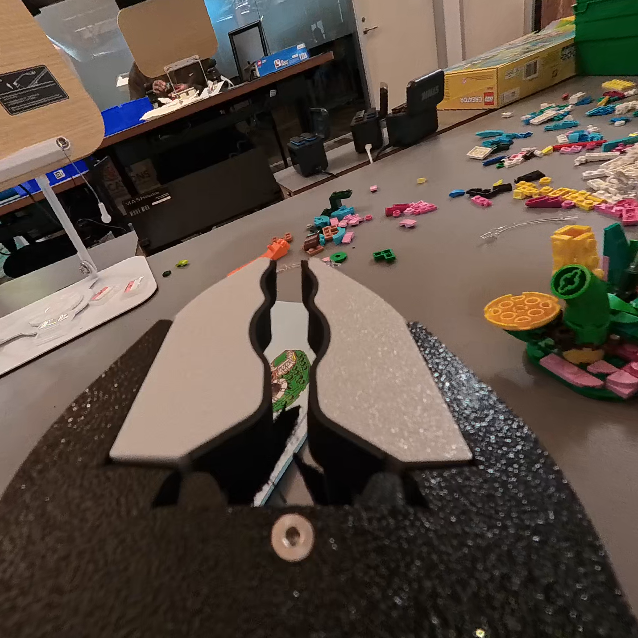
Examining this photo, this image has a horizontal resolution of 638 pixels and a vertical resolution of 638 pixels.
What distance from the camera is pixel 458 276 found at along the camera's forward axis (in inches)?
10.62

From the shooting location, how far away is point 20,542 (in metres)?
0.052

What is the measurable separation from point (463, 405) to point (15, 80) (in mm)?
511

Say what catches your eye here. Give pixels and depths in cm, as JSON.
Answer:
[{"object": "yellow box", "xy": [510, 78], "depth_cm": 56.3}, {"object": "grey table", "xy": [628, 475], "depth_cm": 15.0}, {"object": "wooden-board stand", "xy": [45, 323], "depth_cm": 37.0}]

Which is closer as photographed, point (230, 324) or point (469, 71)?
point (230, 324)

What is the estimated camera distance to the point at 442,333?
230mm

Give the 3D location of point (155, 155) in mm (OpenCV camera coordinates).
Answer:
(-737, -736, 1484)

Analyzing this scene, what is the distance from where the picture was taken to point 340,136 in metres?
3.783

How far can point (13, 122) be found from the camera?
12.92 inches

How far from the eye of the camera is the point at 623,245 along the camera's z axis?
0.195 m

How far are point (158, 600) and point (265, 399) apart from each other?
1.39 inches

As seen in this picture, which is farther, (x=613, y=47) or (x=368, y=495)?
(x=613, y=47)

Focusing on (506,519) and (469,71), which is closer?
(506,519)

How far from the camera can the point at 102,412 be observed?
0.227ft

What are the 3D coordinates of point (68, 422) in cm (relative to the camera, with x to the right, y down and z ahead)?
(-4.8, 1.9, 6.7)

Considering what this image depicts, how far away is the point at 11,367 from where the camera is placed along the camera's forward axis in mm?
328

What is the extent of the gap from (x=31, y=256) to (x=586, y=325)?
2.461m

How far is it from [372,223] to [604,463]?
0.276 m
